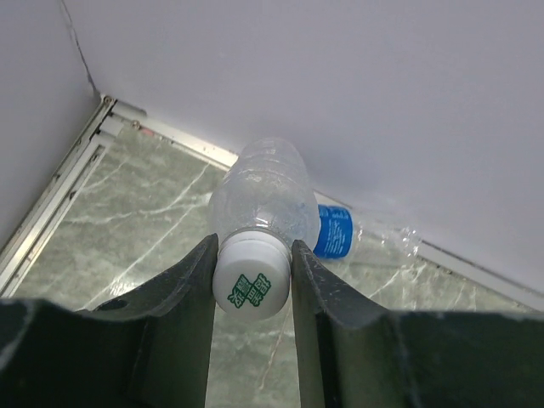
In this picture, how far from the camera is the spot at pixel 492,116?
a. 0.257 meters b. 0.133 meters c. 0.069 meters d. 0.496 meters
a. 0.257 meters
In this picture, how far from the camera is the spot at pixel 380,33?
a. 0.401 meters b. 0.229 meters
b. 0.229 meters
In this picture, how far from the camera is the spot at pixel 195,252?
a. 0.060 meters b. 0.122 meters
b. 0.122 meters
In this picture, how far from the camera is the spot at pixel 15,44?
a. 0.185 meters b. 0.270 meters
b. 0.270 meters
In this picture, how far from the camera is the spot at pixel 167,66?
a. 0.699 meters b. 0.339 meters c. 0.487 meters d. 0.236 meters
b. 0.339 meters
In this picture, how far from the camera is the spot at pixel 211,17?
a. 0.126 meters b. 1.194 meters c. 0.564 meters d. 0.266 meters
d. 0.266 meters
